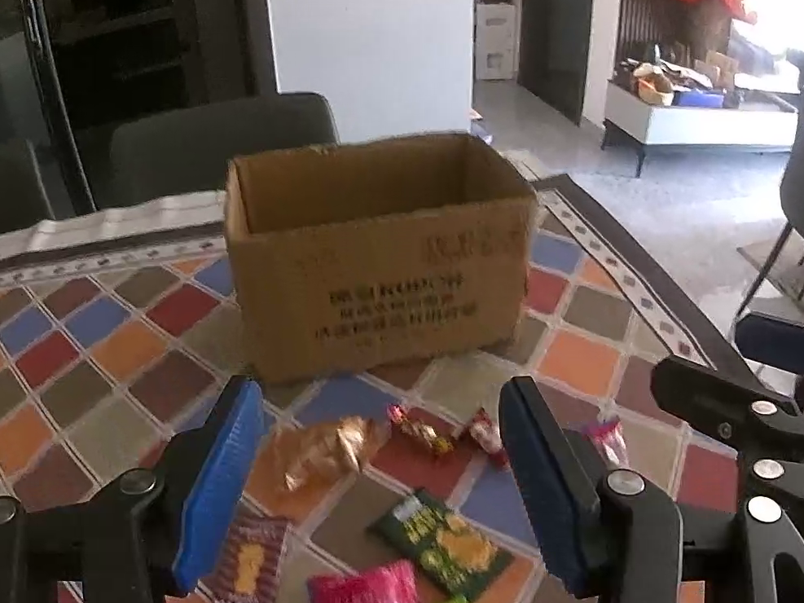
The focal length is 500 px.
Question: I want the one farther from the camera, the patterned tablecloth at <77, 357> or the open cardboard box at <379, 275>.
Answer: That's the patterned tablecloth.

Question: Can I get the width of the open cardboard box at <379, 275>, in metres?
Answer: It measures about 0.222 m.

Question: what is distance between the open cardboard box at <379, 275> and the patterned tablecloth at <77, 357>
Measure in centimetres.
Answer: ~33.6 cm

